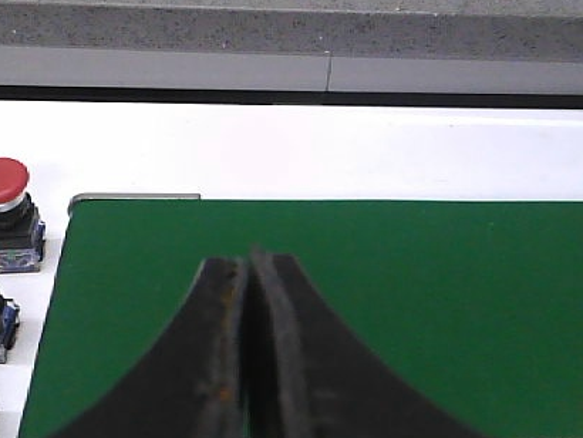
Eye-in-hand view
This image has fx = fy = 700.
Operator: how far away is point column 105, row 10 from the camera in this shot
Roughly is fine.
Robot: 21 inches
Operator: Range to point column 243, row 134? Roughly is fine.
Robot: 23 inches
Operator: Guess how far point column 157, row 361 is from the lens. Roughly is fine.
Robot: 3 inches
